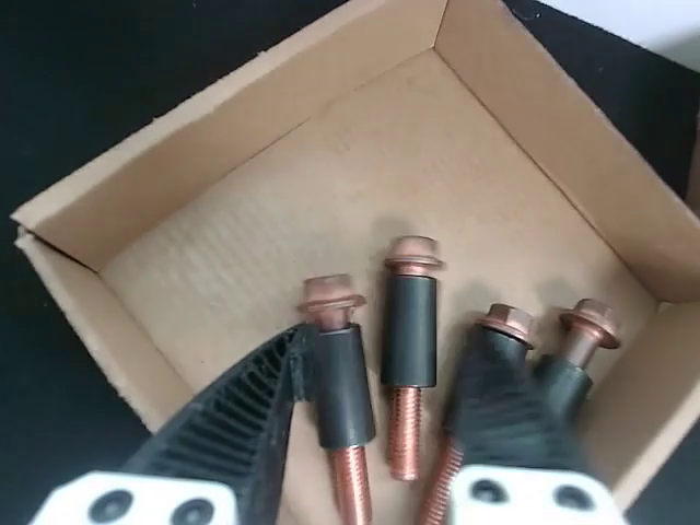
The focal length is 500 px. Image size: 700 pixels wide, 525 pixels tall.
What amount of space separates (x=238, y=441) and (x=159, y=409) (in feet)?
0.154

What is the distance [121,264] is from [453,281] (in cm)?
11.7

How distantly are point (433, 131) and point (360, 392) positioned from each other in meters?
0.105

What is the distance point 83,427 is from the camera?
0.163 meters

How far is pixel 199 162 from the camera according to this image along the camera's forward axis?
162 millimetres

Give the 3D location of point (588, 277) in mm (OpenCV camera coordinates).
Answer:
(94, 8, 192)

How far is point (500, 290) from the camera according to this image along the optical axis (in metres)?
0.186

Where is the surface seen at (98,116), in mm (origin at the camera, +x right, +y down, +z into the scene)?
(-92, -52, 187)

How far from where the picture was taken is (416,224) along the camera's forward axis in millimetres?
187

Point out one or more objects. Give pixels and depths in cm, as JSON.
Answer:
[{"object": "cardboard box", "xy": [235, 164], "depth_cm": 18.0}]

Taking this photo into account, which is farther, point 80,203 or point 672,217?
point 672,217

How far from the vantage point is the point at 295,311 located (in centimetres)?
17.4

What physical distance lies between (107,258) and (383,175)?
0.335 ft

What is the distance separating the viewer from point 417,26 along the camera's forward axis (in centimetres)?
18.6

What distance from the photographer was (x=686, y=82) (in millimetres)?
226

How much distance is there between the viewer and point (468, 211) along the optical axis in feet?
0.626

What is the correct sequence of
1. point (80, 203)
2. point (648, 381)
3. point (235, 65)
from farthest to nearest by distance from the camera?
point (235, 65) > point (648, 381) > point (80, 203)

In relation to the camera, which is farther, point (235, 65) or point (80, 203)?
point (235, 65)
